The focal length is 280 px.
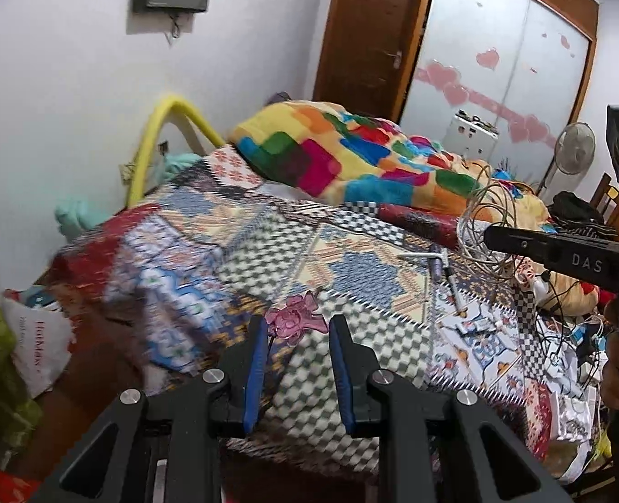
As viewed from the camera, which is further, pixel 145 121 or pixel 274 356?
pixel 145 121

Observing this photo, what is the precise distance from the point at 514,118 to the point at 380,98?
4.421 feet

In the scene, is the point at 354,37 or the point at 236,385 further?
the point at 354,37

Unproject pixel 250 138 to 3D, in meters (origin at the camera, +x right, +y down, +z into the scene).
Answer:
(-0.177, -0.342, 0.781)

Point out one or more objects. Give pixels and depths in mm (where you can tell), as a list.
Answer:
- colourful blanket (344,151): 779 mm
- small crumpled pink wrapper (296,317): 129 mm
- white bag (37,338)
- patterned quilt (344,251): 503 mm

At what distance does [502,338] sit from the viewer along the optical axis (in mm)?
398

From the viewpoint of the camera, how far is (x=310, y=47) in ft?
7.53

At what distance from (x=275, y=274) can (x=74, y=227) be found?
0.71m

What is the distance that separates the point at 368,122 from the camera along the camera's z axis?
105.9 centimetres

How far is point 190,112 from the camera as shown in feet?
3.89

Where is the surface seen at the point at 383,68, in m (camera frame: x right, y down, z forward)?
(0.746, -1.804, 2.256)

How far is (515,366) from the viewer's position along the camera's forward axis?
1.164 ft

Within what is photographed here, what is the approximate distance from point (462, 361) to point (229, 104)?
178.7cm

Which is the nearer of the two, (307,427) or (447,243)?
(307,427)

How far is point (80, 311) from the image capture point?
438 mm

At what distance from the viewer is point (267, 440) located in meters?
0.35

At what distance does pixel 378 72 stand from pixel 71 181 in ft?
8.83

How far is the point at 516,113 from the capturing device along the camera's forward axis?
1580 millimetres
